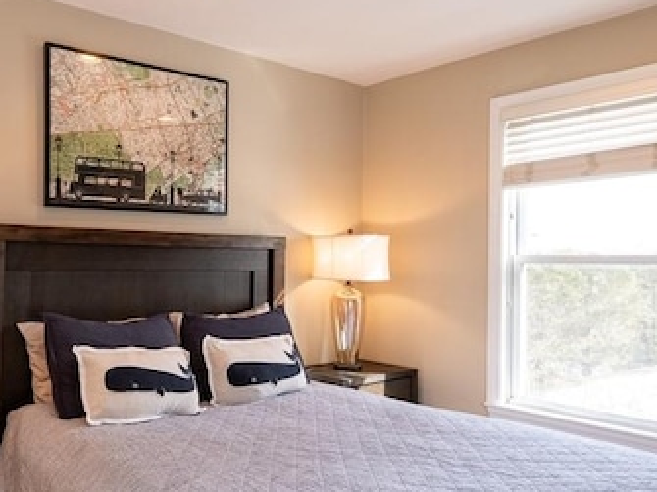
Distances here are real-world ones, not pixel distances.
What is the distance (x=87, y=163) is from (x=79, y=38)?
0.55 meters

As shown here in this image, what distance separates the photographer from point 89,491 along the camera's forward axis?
1707 mm

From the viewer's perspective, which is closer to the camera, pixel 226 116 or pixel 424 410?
pixel 424 410

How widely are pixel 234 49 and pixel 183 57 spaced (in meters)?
0.32

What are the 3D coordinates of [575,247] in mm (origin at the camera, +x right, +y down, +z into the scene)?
(1167, 20, 3291)

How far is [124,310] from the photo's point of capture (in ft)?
9.23

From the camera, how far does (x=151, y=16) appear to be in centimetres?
292

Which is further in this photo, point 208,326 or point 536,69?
point 536,69

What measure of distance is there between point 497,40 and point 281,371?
6.44 feet

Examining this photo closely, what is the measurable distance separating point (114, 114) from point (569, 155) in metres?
2.14

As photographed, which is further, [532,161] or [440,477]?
[532,161]

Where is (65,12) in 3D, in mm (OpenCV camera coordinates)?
(-1141, -1006, 2755)

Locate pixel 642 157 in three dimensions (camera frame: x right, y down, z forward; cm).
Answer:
(134, -37, 304)

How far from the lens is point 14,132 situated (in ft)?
8.46

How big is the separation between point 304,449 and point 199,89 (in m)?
1.95

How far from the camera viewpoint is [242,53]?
3443mm

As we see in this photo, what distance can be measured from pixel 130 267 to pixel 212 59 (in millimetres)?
1174

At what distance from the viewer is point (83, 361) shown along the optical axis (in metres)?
2.24

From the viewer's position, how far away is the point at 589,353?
3210mm

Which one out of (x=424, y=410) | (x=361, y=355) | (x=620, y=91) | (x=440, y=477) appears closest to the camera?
(x=440, y=477)

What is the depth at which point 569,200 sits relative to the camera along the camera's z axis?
3333 millimetres

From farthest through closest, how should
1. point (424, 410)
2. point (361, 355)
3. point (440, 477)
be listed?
1. point (361, 355)
2. point (424, 410)
3. point (440, 477)

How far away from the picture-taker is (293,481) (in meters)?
1.68
